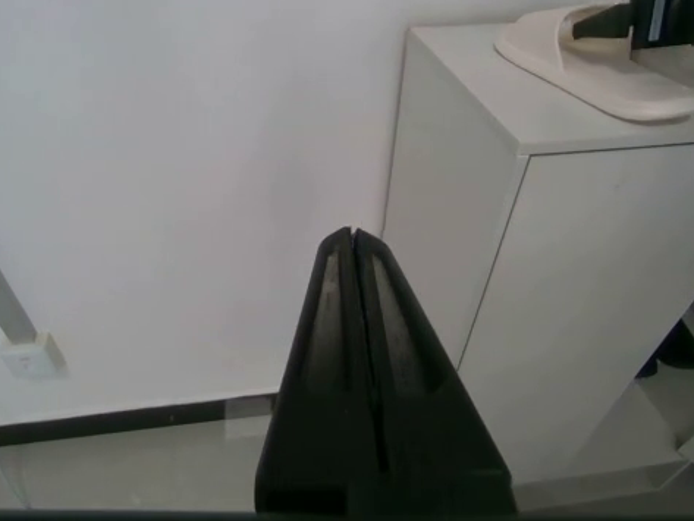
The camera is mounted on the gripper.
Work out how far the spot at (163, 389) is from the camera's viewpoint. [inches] Approximately 32.4 inches.
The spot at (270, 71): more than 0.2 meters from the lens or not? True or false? True.
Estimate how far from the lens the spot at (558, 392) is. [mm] Approximately 576 millimeters.
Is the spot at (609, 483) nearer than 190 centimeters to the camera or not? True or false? True.
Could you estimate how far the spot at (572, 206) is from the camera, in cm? Approximately 37.1 centimeters.
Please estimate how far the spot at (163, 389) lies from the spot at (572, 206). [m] Approximately 0.718 meters.
